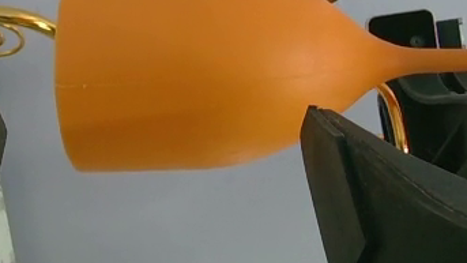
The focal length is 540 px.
How far past the fingertips, in the pointing direction, is the thin gold stem located at (8, 18)? Use a full sentence.
The thin gold stem located at (8, 18) lies ahead of the gripper tips, along the gripper axis, by 118 mm.
Before grasping the thin gold stem located at (8, 18), does the gripper need to go left?
Yes
